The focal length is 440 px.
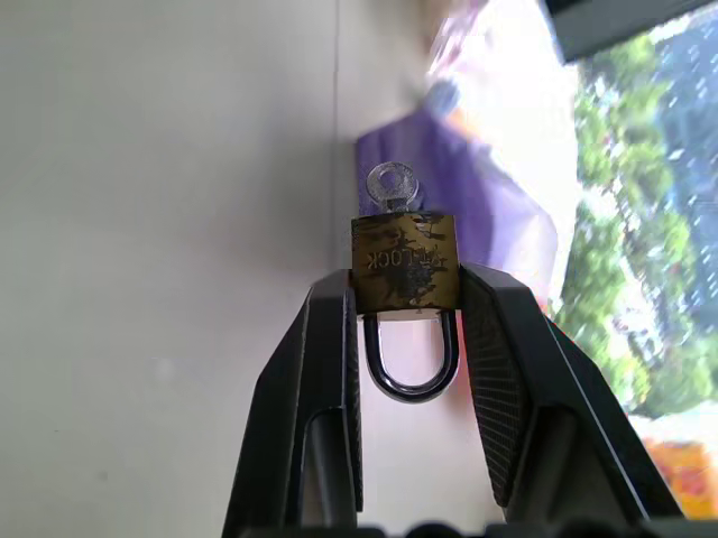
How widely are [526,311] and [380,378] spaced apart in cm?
4.3

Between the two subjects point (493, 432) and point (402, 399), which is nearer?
point (493, 432)

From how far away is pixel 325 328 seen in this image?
7.6 centimetres

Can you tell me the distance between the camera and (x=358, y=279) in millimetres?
99

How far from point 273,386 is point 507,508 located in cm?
4.3

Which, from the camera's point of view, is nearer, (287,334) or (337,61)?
(287,334)

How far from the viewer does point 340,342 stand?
7.1 cm

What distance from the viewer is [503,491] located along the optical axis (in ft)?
0.226

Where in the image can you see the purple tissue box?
[471,192]

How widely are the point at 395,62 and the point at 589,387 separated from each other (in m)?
0.355

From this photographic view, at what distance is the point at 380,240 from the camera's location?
0.100 m

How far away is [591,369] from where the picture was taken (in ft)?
0.210

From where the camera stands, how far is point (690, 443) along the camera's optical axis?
291mm

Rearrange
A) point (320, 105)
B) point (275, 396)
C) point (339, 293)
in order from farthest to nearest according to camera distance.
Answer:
point (320, 105), point (339, 293), point (275, 396)

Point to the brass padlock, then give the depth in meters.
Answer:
(404, 278), 0.095 meters

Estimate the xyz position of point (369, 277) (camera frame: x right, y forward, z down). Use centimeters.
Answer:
(0.3, 9.8, 0.2)

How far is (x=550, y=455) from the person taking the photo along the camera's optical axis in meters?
0.062

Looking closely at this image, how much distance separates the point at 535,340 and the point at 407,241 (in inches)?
1.51

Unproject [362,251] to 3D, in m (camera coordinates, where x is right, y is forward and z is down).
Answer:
(0.002, 0.100, -0.004)
